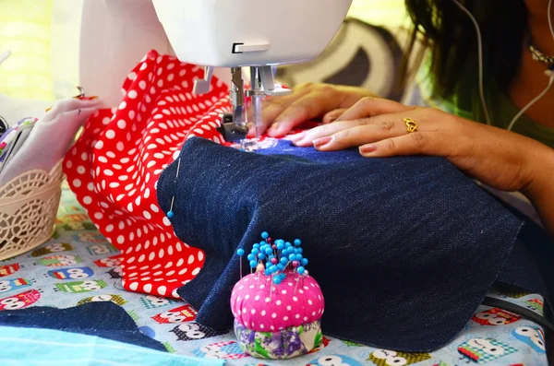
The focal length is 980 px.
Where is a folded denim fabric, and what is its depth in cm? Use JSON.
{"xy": [348, 234], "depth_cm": 68.2}
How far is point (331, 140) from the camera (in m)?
0.793
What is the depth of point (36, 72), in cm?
93.5
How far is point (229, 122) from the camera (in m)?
0.813
